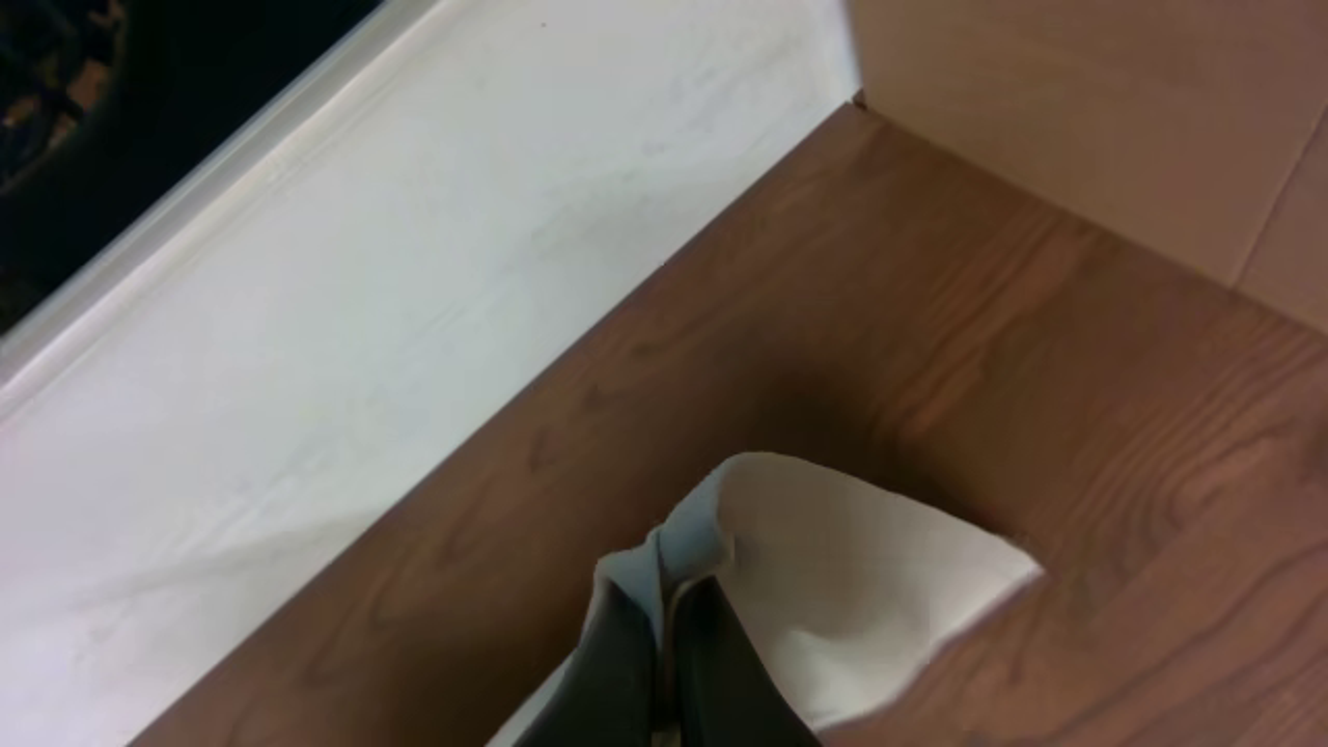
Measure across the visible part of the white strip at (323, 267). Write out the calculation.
Actual size ≈ 37.4 cm
Endpoints: (218, 149), (471, 432)
Size in pixels = √((471 − 218)² + (432 − 149)²) = 380 px
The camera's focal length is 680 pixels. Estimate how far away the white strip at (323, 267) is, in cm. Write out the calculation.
Distance = focal length × actual size ÷ size in pixels = 680 × 37.4 ÷ 380 = 66.9 cm
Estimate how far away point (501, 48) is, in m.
0.538
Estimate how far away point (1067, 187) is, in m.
0.608
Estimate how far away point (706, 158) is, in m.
0.727
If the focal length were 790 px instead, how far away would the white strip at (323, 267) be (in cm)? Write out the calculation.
Distance = focal length × actual size ÷ size in pixels = 790 × 37.4 ÷ 380 = 77.8 cm
